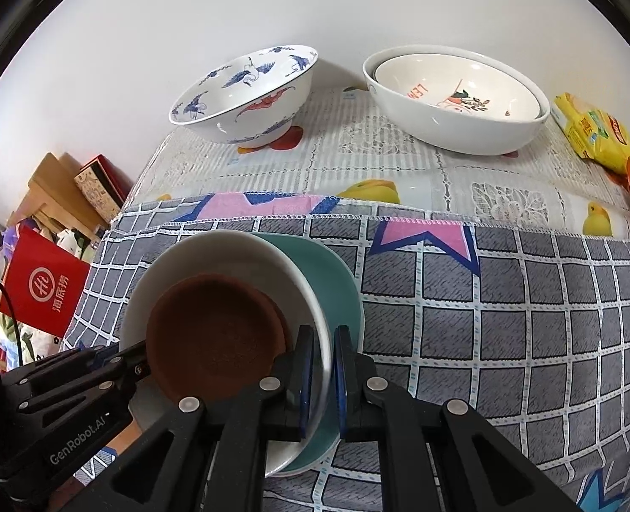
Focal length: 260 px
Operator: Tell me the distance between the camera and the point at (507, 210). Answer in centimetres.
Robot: 16.9 centimetres.
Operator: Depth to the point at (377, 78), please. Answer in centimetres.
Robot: 21.6 centimetres.
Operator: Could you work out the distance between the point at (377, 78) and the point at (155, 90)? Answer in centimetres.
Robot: 38.7 centimetres.
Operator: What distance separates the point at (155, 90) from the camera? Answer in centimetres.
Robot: 33.3 centimetres.
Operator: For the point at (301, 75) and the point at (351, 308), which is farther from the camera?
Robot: The point at (301, 75).
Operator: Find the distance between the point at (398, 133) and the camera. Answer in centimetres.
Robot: 24.5 centimetres.
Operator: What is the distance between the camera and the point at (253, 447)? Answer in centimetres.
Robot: 5.0 centimetres.
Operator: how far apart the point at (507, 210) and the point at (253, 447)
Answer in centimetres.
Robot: 22.7 centimetres.
